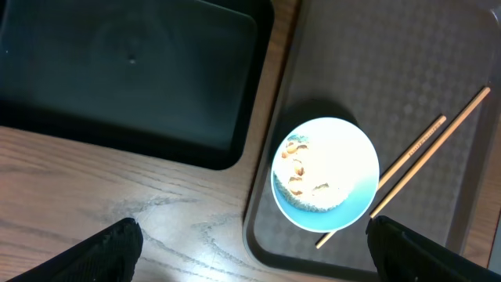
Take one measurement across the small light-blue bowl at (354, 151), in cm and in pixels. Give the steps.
True size ~ 12.1 cm
Edges: (284, 215), (365, 135)
Size in the image = sqrt((365 - 284)**2 + (215 - 135)**2) = 114 px
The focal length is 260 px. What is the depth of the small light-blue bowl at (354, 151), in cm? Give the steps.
Distance from the camera = focal length * true size / size in the image = 260 * 12.1 / 114 = 27.6 cm
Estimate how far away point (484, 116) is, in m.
0.35
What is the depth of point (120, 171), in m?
0.28
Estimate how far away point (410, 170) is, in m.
0.33
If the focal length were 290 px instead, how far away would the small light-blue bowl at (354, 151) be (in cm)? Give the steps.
Distance from the camera = focal length * true size / size in the image = 290 * 12.1 / 114 = 30.8 cm
